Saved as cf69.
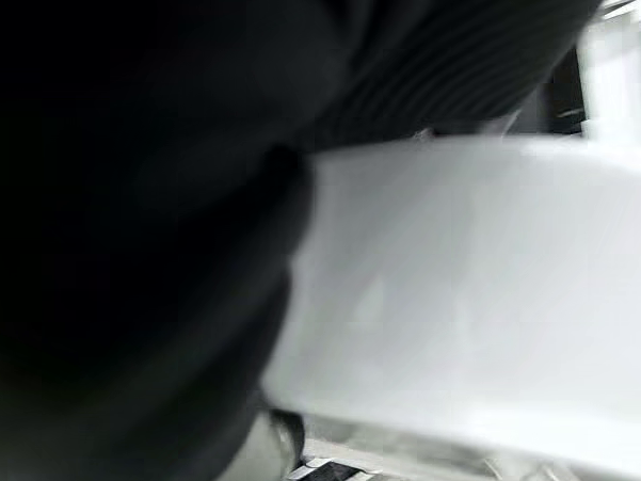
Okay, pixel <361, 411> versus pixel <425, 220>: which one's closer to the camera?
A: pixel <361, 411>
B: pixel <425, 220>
B
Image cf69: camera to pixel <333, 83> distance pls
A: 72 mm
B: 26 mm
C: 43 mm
A
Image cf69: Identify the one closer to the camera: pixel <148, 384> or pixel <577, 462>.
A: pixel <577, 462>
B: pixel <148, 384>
B
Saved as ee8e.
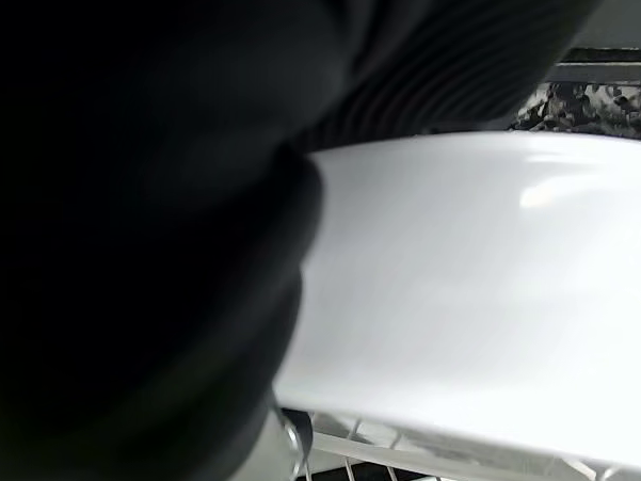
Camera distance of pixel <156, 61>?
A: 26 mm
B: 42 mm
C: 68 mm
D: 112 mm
C
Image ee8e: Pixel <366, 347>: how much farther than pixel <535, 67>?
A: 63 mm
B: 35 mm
B
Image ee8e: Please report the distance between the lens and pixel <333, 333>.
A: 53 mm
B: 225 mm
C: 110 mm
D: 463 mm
C
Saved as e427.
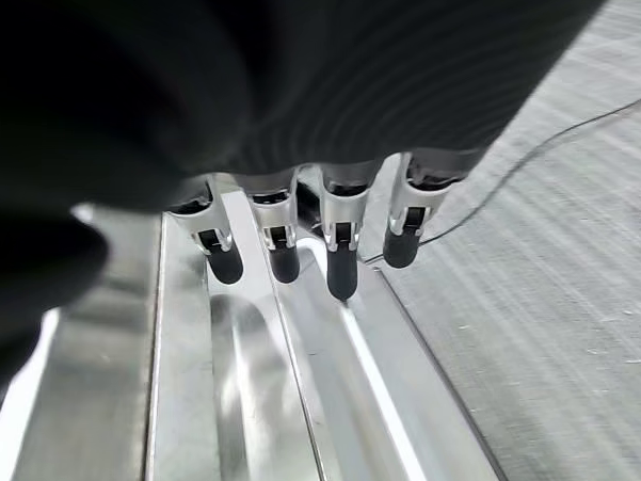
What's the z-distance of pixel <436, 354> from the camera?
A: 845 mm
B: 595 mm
B
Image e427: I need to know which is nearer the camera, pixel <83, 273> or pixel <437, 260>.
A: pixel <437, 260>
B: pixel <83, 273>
B
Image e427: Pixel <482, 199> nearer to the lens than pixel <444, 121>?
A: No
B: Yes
A
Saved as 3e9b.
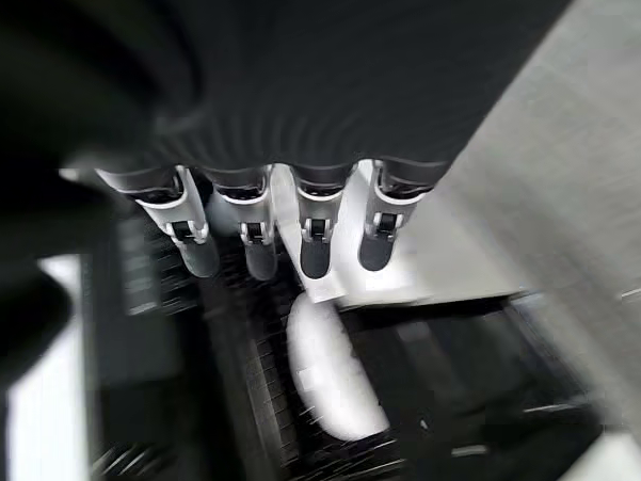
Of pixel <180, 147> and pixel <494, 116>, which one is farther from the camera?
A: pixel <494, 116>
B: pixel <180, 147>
A
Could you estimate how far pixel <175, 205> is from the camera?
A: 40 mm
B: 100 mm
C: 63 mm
B
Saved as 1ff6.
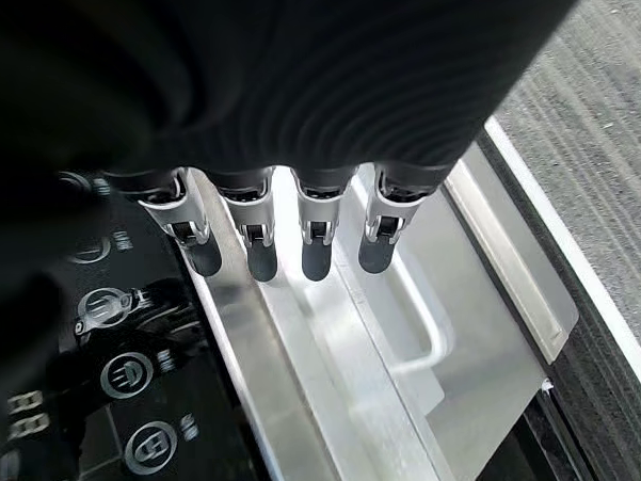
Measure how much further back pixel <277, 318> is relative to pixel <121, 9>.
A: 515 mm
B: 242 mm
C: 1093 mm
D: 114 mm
D
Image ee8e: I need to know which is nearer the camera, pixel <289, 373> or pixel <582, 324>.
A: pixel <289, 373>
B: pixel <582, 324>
B
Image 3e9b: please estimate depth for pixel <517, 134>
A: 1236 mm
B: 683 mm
B
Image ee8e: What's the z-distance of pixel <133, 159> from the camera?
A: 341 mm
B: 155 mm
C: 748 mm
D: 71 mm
D
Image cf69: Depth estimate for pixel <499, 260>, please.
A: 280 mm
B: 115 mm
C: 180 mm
B
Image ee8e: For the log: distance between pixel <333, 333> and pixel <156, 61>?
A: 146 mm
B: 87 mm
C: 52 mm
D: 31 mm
B
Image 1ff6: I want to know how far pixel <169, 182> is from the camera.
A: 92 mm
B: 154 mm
A
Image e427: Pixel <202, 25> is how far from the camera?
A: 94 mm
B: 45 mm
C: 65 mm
B
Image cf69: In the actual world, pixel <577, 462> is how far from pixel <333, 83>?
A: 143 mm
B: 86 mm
A
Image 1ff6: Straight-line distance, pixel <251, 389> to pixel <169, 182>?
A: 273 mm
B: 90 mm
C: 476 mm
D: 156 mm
B
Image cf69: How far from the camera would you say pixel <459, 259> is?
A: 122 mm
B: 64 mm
A
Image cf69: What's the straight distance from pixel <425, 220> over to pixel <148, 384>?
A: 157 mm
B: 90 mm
B
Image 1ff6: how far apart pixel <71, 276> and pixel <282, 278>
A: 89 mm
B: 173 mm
A
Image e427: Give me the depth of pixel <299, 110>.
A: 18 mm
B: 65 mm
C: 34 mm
B
